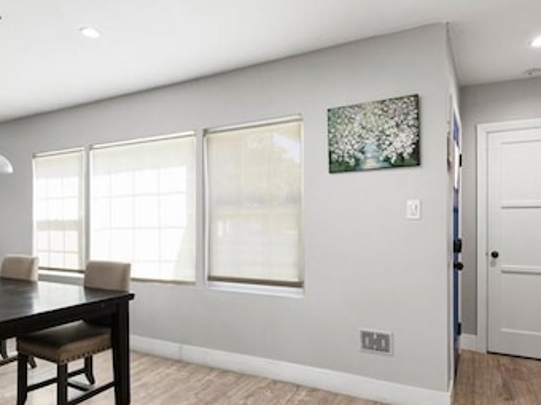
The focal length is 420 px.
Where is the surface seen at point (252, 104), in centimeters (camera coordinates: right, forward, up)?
(-15, 344, 79)

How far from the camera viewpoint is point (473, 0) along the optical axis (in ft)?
8.07

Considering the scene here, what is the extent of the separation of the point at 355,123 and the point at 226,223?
4.52ft

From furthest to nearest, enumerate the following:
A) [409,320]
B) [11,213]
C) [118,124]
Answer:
[11,213] > [118,124] > [409,320]

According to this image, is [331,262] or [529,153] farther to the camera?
[529,153]

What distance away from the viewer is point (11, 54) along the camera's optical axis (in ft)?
10.5

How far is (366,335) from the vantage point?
2878mm

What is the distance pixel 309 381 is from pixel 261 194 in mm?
1498

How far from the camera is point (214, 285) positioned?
3.62 metres

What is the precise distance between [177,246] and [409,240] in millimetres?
2091

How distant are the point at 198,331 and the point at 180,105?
2.02 m

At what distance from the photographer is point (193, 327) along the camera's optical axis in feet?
12.0

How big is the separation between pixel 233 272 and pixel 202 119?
135cm

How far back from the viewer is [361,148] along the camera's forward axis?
295 centimetres

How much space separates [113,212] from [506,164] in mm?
3793

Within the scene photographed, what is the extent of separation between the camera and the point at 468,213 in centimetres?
395

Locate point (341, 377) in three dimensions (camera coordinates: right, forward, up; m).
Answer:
(0.51, 2.95, -1.26)

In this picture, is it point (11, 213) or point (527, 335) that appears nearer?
point (527, 335)

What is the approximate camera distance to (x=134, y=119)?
162 inches

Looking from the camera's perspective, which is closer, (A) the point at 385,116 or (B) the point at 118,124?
(A) the point at 385,116

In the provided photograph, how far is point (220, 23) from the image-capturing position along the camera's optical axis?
272 centimetres

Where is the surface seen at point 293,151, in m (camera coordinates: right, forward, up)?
(0.18, 3.32, 0.39)

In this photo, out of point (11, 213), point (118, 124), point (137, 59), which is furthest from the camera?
point (11, 213)
